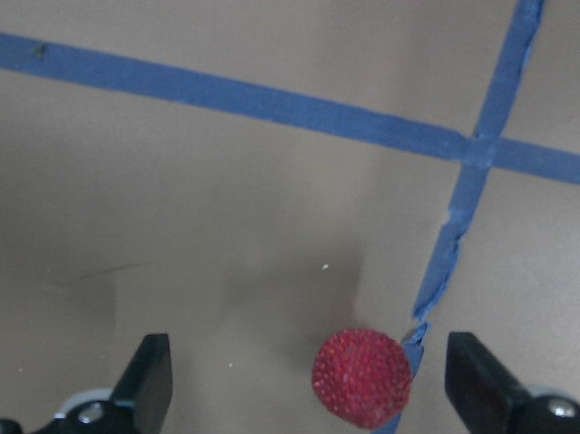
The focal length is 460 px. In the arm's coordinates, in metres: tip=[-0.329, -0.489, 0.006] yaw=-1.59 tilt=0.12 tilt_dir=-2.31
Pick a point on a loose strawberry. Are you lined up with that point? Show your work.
Loose strawberry: pixel (363, 377)
Where the gripper would land: (306, 345)
Error right in the image ≈ 0.015 m
Error up in the image ≈ -0.002 m
Image right, in the arm's axes = (cos(yaw), sin(yaw)) = (cos(-1.59), sin(-1.59)) = (-0.019, -1.000)
Image up, in the arm's axes = (-sin(yaw), cos(yaw)) = (1.000, -0.019)
Move = error right × image right + error up × image up = 0.015 × (-0.019, -1.000) + (-0.002) × (1.000, -0.019) = (-0.002, -0.015) m
New position = tip + move = (-0.329, -0.489) + (-0.002, -0.015) = (-0.331, -0.504) m
Length of the move = √((-0.002)² + (-0.015)²) = 0.015 m
Lined up (within 0.02 m)? 0.015 < 0.02, so yes
